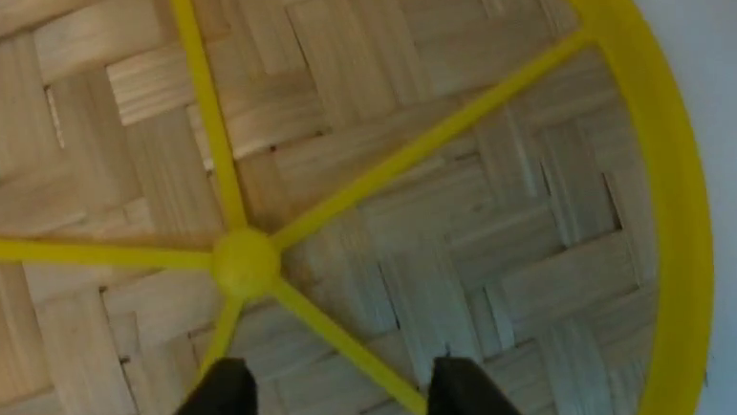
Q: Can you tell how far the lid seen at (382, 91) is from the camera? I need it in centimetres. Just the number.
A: 19.2
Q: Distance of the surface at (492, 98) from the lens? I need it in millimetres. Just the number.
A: 197
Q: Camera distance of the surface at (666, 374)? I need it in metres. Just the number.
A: 0.206
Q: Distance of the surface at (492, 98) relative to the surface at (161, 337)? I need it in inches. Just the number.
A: 3.5
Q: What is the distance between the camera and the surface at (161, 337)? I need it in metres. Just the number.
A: 0.178
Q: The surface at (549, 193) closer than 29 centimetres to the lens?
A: yes
